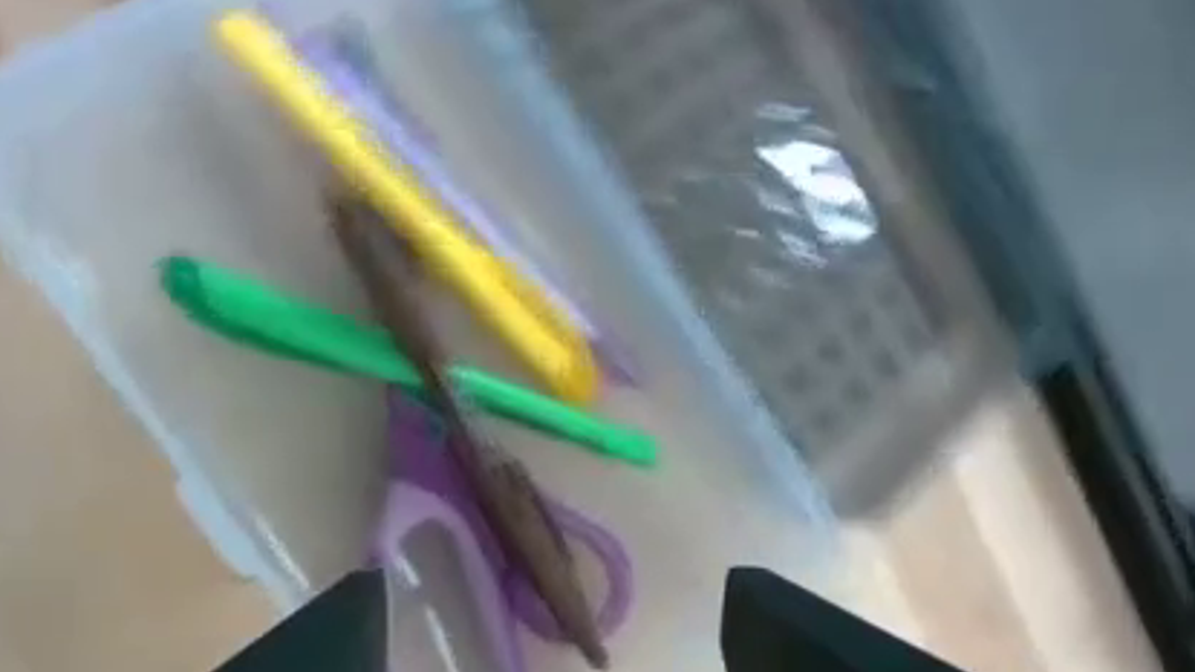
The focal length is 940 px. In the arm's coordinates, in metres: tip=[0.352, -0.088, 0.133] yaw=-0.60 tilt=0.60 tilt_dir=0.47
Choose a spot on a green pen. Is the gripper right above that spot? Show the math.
Green pen: at (324, 336)
Spot straight below the gripper: (353, 618)
Gap right in the image ≈ -0.013 m
Gap up in the image ≈ 0.072 m
Image right, in the arm's axes = (cos(yaw), sin(yaw)) = (cos(-0.60), sin(-0.60)) = (0.825, -0.565)
Image up, in the arm's axes = (-sin(yaw), cos(yaw)) = (0.565, 0.825)
Move = gap right · image right + gap up · image up = -0.013 · (0.825, -0.565) + 0.072 · (0.565, 0.825) = (0.030, 0.067) m
Target = tip + move = (0.352, -0.088) + (0.030, 0.067) = (0.382, -0.021) m
Distance to move = √(0.030² + 0.067²) = 0.073 m
Lined up (within 0.02 m)? 0.073 ≥ 0.02, so no
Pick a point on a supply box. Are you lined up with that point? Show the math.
Supply box: at (64, 209)
Spot straight below the gripper: (353, 618)
Gap right in the image ≈ -0.079 m
Gap up in the image ≈ 0.103 m
Image right, in the arm's axes = (cos(yaw), sin(yaw)) = (cos(-0.60), sin(-0.60)) = (0.825, -0.565)
Image up, in the arm's axes = (-sin(yaw), cos(yaw)) = (0.565, 0.825)
Move = gap right · image right + gap up · image up = -0.079 · (0.825, -0.565) + 0.103 · (0.565, 0.825) = (-0.007, 0.130) m
Target = tip + move = (0.352, -0.088) + (-0.007, 0.130) = (0.345, 0.042) m
Distance to move = √((-0.007)² + 0.130²) = 0.130 m
Lined up (within 0.02 m)? 0.130 ≥ 0.02, so no
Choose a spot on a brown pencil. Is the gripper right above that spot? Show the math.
Brown pencil: at (463, 439)
Spot straight below the gripper: (353, 618)
Gap right in the image ≈ 0.025 m
Gap up in the image ≈ 0.047 m
Image right, in the arm's axes = (cos(yaw), sin(yaw)) = (cos(-0.60), sin(-0.60)) = (0.825, -0.565)
Image up, in the arm's axes = (-sin(yaw), cos(yaw)) = (0.565, 0.825)
Move = gap right · image right + gap up · image up = 0.025 · (0.825, -0.565) + 0.047 · (0.565, 0.825) = (0.047, 0.025) m
Target = tip + move = (0.352, -0.088) + (0.047, 0.025) = (0.399, -0.063) m
Distance to move = √(0.047² + 0.025²) = 0.053 m
Lined up (within 0.02 m)? 0.053 ≥ 0.02, so no
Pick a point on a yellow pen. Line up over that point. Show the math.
Yellow pen: at (411, 209)
Spot straight below the gripper: (353, 618)
Gap right in the image ≈ 0.009 m
Gap up in the image ≈ 0.112 m
Image right, in the arm's axes = (cos(yaw), sin(yaw)) = (cos(-0.60), sin(-0.60)) = (0.825, -0.565)
Image up, in the arm's axes = (-sin(yaw), cos(yaw)) = (0.565, 0.825)
Move = gap right · image right + gap up · image up = 0.009 · (0.825, -0.565) + 0.112 · (0.565, 0.825) = (0.071, 0.087) m
Target = tip + move = (0.352, -0.088) + (0.071, 0.087) = (0.423, -0.001) m
Distance to move = √(0.071² + 0.087²) = 0.112 m
Lined up before the move (within 0.02 m)? 0.112 ≥ 0.02, so no
